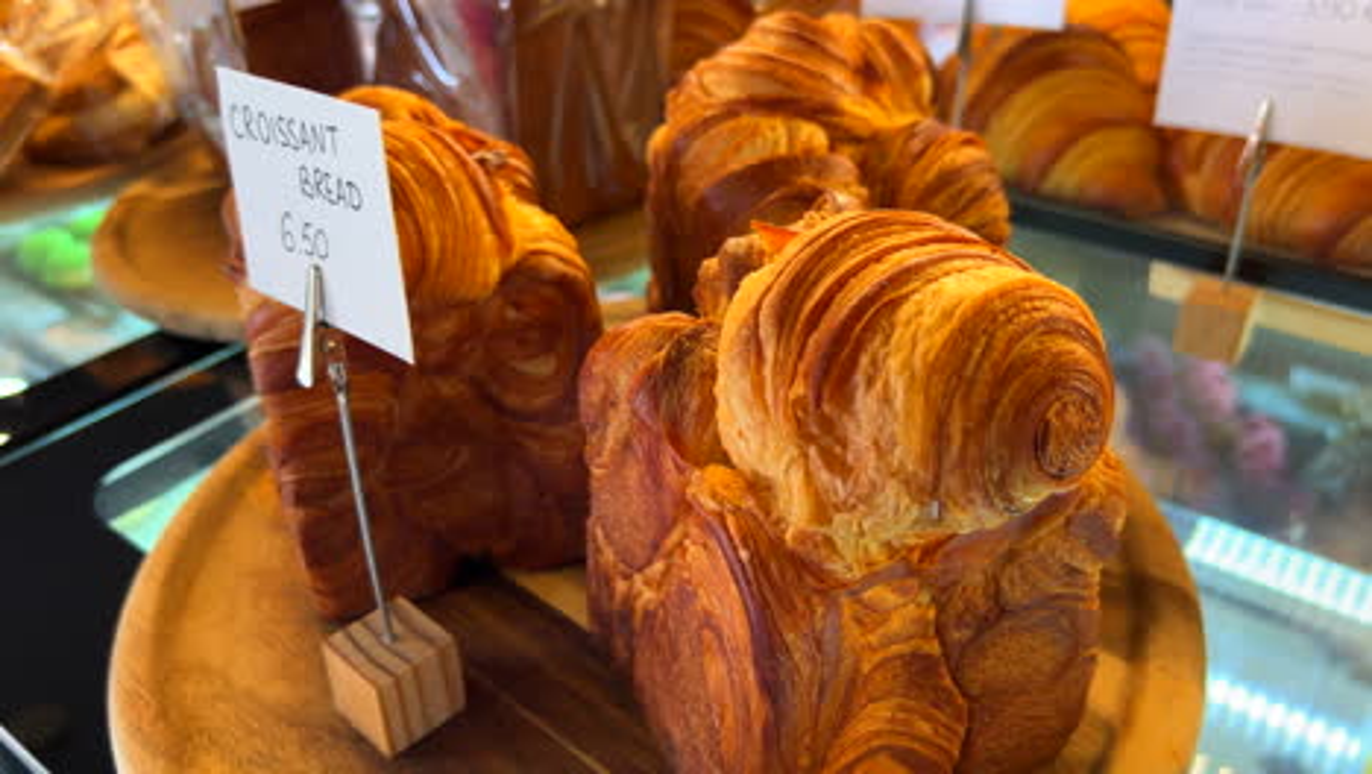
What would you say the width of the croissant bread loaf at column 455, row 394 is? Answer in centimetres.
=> ~9 cm
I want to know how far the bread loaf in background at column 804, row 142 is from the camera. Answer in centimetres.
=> ~53 cm
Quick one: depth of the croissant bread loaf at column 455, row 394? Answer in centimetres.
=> ~49 cm
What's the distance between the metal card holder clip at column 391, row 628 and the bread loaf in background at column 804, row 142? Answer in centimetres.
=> ~18 cm
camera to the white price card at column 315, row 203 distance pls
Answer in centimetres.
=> ~43 cm
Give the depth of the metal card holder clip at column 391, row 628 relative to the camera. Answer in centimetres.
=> ~48 cm
